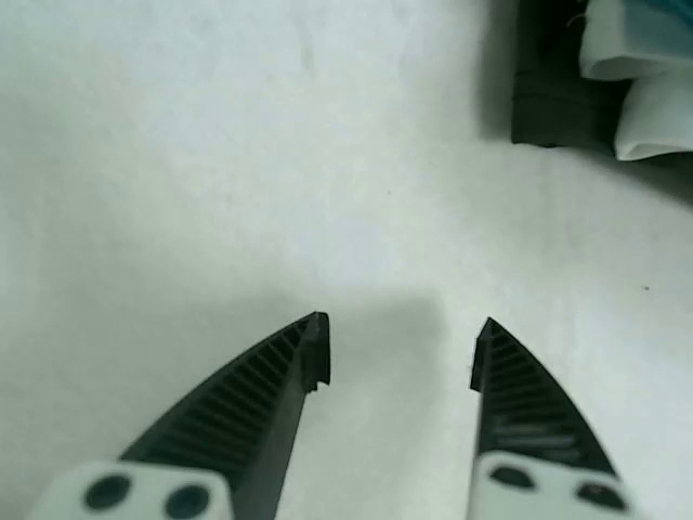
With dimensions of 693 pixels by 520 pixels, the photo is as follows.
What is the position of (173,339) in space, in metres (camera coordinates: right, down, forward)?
(-0.050, 0.021, 0.132)

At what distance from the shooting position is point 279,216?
0.450 ft

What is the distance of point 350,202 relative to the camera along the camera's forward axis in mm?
139

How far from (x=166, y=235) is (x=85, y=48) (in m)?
0.059

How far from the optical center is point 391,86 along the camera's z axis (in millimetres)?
142

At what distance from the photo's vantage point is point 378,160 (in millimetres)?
140

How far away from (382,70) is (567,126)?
5.4cm

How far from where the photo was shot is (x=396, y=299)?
137mm

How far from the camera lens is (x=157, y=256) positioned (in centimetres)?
13.4

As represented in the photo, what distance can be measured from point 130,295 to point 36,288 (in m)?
0.025

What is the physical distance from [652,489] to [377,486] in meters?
0.077

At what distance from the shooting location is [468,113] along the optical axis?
14.3 centimetres

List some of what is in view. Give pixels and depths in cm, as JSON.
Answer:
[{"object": "black fabric", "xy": [558, 98], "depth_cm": 12.8}]

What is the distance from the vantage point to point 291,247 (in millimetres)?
137

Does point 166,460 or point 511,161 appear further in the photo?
point 511,161

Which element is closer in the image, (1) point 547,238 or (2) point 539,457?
(2) point 539,457

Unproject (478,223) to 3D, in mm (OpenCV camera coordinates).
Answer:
(35, -11, 140)
